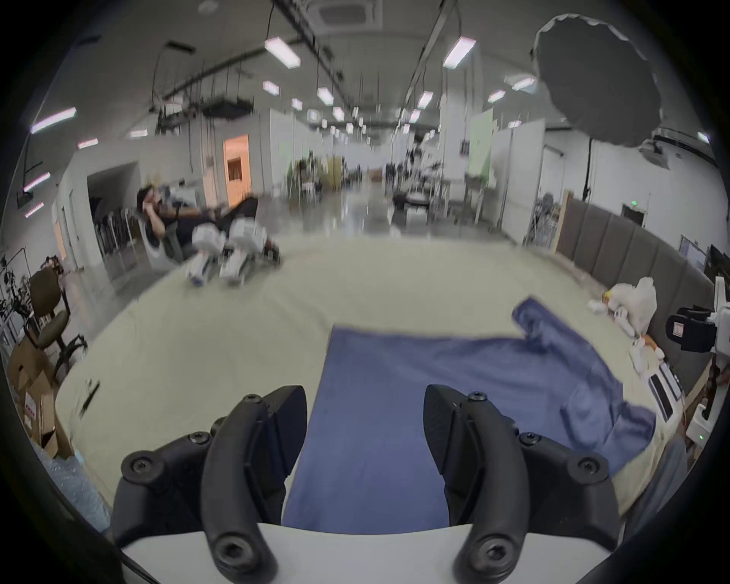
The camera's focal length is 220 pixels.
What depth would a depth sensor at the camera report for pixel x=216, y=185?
5.43 m
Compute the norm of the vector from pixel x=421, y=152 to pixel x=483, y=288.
3.71 m
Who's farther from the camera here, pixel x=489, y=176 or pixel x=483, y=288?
Pixel x=489, y=176
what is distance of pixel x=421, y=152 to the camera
3.29 m
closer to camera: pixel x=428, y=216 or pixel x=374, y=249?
Pixel x=374, y=249
